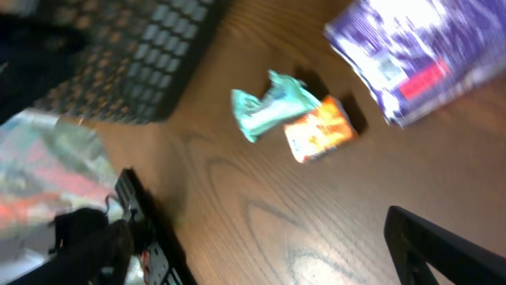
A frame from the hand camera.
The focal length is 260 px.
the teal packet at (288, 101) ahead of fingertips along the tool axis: 9.5 inches.
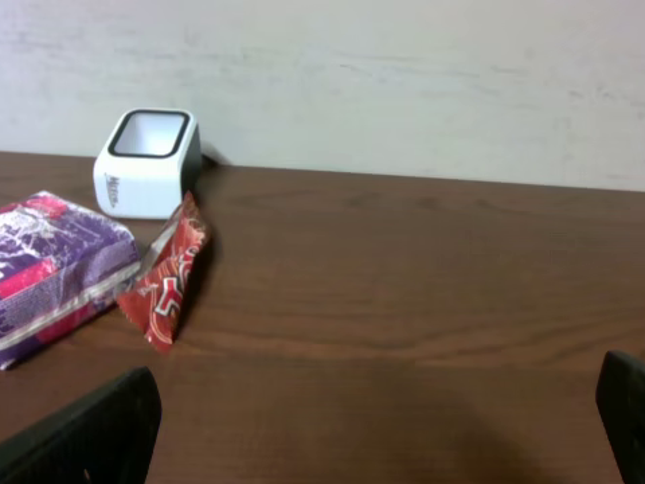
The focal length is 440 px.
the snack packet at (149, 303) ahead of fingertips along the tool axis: 7.7 inches.
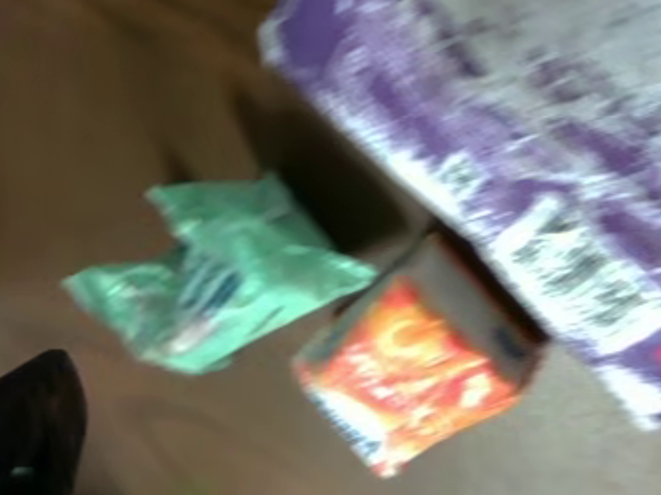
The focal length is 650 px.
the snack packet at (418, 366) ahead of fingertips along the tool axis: 3.0 inches.
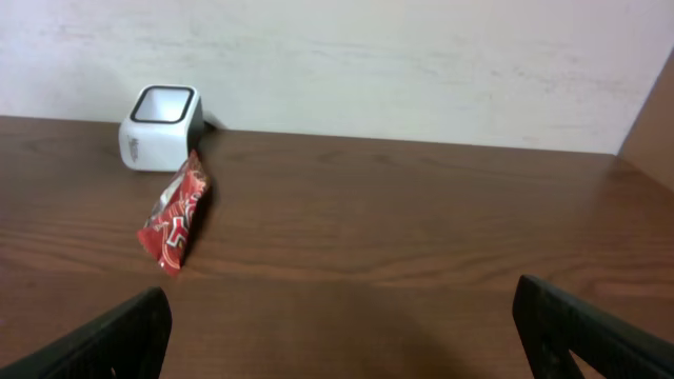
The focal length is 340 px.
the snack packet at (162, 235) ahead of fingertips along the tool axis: 7.8 inches.
